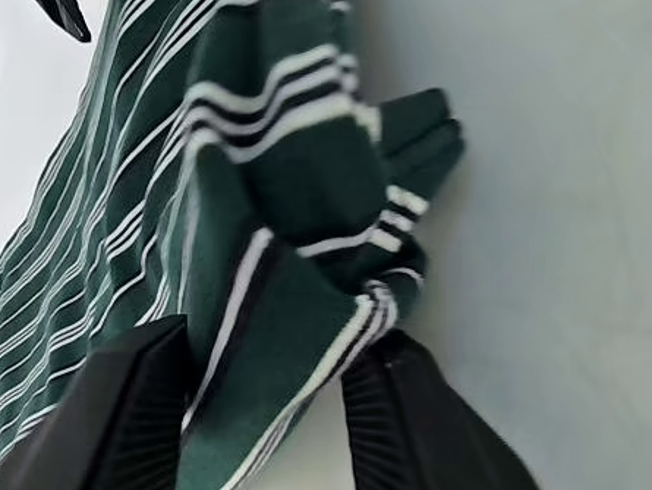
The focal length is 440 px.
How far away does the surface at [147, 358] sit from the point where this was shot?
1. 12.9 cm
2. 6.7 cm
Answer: 2
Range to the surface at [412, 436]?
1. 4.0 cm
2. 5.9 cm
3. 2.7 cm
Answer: 2
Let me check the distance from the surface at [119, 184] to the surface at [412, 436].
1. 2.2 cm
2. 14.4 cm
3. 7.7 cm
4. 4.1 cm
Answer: 2
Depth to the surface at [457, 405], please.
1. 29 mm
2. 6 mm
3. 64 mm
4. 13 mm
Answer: 3
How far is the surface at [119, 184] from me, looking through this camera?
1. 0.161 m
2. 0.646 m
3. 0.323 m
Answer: 1
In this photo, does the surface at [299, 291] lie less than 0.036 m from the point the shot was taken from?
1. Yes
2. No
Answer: 2
